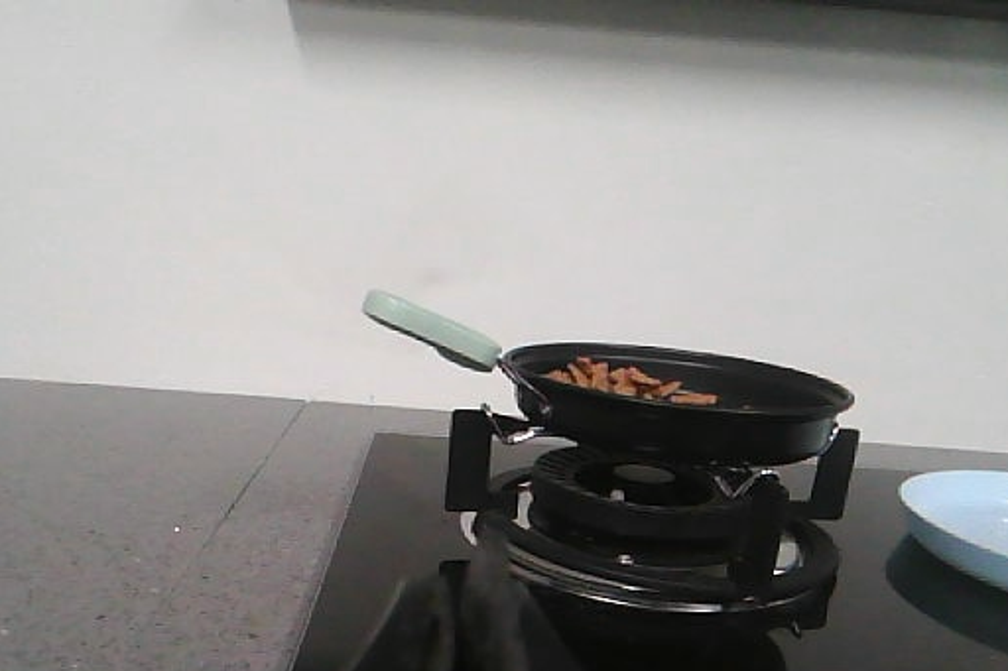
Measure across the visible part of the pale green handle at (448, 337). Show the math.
True size ≈ 6.4 cm
Endpoints: (367, 297), (499, 363)
Size in pixels = √((499 - 367)² + (363 - 297)²) = 148 px
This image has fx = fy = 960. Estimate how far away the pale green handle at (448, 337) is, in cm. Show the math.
Depth = focal length · true size / size in pixels = 960 · 6.4 / 148 = 41.5 cm
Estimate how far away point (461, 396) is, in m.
0.747
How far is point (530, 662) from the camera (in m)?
0.098
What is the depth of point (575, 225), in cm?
71.0
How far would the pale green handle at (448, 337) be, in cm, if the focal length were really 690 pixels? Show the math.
Depth = focal length · true size / size in pixels = 690 · 6.4 / 148 = 29.8 cm
